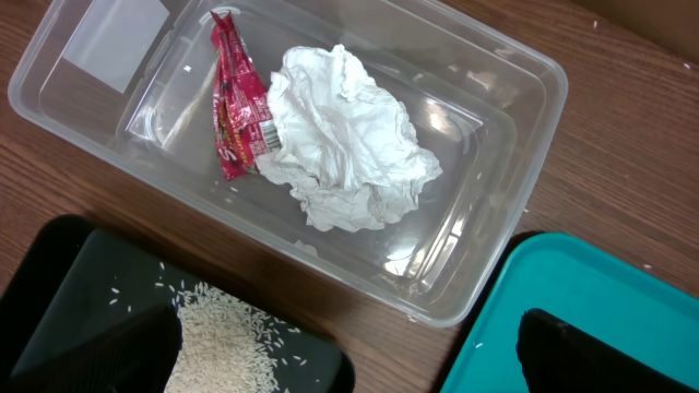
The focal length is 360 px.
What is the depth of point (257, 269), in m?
0.314
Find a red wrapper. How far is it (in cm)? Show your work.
Location: (244, 124)
Opposite edges: (214, 97), (264, 85)
Apparent size = √((264 - 214)² + (97 - 85)²) = 51 px
Real size ≈ 4.3 cm
Distance = focal length · real size / apparent size = 360 · 4.3 / 51 = 30.4 cm
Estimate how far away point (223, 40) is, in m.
0.298
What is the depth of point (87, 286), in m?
0.308
